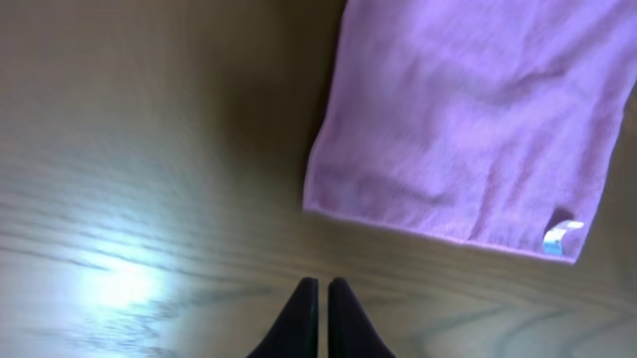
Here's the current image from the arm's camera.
In the end effector's own frame, reaching the cloth at 483,84 takes a move of 12.2 centimetres to the right, 3.1 centimetres up and 17.7 centimetres forward.
The separation between the fingertips and the tag at 569,225 measures 28.7 centimetres.
